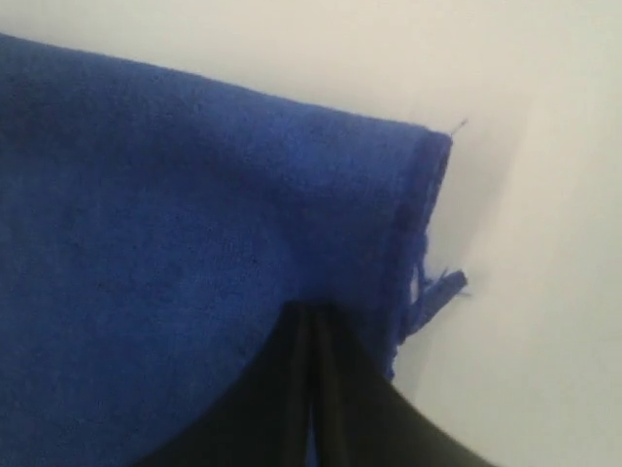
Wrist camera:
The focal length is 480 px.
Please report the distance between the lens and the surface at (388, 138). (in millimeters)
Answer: 112
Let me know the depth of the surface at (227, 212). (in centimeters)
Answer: 12.2
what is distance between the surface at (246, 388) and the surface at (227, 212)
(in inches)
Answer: 2.1
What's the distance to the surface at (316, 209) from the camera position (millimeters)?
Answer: 115
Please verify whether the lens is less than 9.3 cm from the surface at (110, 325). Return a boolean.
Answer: False
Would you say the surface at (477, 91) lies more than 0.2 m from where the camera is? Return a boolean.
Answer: False
